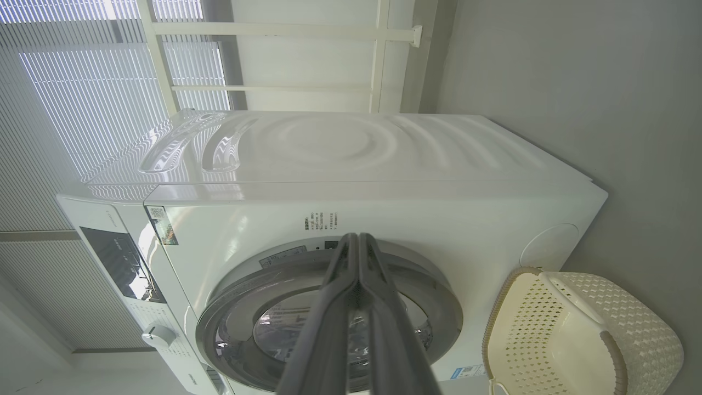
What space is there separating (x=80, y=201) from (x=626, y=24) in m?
0.875

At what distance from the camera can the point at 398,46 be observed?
1.159 meters

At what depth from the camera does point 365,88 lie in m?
1.218

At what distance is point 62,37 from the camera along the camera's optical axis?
105.1 cm

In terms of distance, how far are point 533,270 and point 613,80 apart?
34.7 cm

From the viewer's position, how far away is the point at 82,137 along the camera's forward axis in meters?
1.279

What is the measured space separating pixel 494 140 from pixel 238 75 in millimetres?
1092

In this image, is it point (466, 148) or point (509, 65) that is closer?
point (466, 148)

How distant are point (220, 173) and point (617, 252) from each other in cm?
67.1

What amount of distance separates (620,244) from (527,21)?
545mm

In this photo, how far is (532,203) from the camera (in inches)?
16.27

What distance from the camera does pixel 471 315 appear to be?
0.537 m

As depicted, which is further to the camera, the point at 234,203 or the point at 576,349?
the point at 576,349

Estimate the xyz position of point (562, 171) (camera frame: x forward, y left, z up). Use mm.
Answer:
(490, -398, 90)

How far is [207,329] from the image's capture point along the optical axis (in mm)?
437

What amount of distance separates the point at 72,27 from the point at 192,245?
140.6cm

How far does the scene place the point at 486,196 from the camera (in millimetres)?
408

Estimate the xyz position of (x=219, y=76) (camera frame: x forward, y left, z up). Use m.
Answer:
(1.161, 0.573, 0.628)

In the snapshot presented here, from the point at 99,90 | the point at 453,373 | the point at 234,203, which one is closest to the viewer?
the point at 234,203

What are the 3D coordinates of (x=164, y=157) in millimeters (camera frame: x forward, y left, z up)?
(478, 335, 113)

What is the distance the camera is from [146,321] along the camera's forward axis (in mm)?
501

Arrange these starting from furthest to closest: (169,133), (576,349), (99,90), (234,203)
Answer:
(99,90), (169,133), (576,349), (234,203)

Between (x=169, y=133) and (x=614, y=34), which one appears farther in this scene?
(x=169, y=133)
